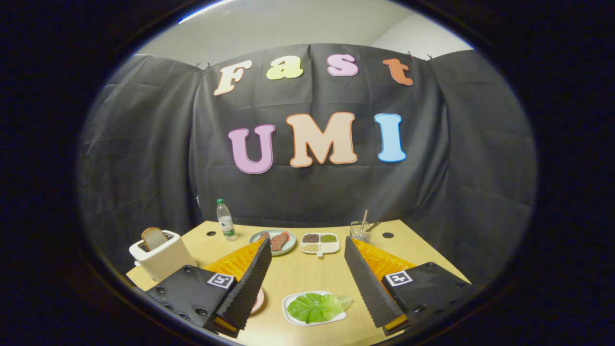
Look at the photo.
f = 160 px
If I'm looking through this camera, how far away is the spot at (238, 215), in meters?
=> 0.919 m.
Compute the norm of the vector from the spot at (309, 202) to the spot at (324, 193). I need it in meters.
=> 0.100 m.
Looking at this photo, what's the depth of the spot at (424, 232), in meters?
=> 0.799 m.
